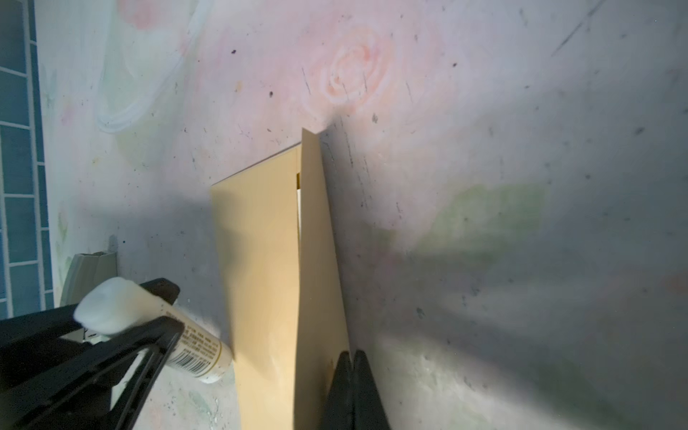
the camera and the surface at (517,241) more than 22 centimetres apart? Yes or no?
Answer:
No.
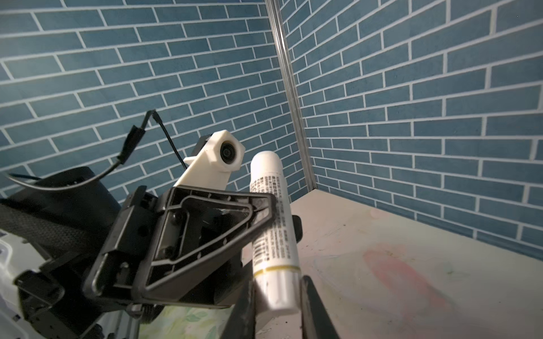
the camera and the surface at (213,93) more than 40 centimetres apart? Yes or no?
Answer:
Yes.
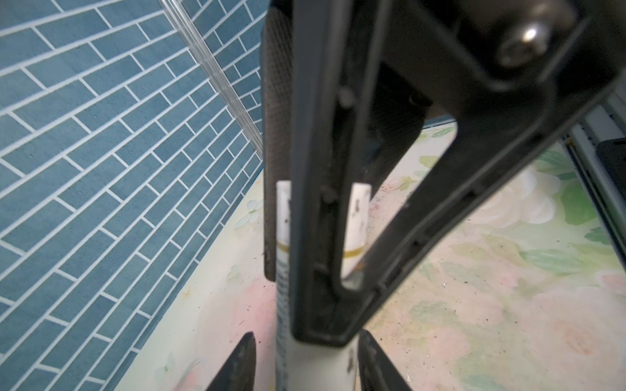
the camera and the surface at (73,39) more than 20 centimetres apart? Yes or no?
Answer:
Yes.
